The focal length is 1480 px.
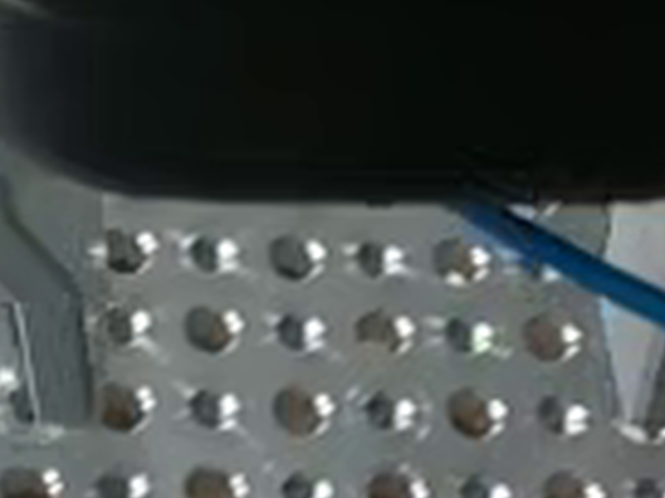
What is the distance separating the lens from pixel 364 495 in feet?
0.750

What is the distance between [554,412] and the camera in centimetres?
24.4

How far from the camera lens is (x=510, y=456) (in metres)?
0.236

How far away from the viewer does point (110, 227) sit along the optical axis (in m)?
0.246

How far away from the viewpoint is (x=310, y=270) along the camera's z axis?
24.9 centimetres

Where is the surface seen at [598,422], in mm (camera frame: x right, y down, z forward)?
(43, 28, 242)

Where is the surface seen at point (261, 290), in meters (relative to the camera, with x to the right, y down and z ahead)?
(-0.012, 0.007, 0.244)

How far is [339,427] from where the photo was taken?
9.20 inches

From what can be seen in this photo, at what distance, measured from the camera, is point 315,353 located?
240 millimetres

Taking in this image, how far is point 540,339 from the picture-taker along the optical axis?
25.1cm

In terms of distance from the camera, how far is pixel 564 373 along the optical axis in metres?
0.245

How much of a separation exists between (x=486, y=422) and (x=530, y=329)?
0.019 m

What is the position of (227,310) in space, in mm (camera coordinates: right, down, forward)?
(-17, 10, 241)

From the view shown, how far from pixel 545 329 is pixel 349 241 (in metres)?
0.036
